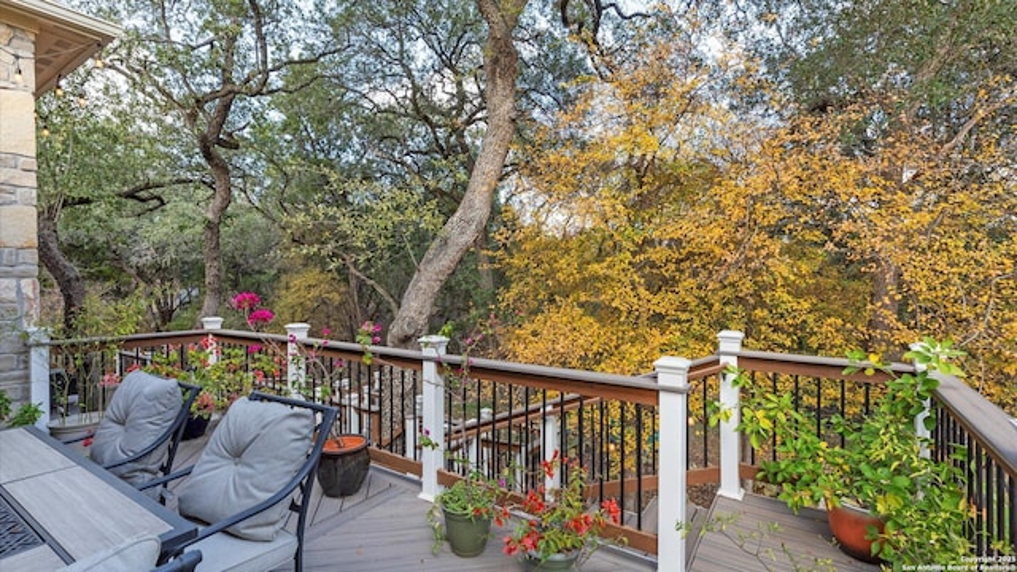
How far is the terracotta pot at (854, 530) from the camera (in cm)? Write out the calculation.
Edge pixels: (856, 507), (856, 559)
Physical size ≈ 26.4 cm
Apparent size = 559 − 507 = 52 px
Focal length ≈ 460 px
Distance from the camera = focal length × physical size / apparent size = 460 × 26.4 / 52 = 233.5 cm
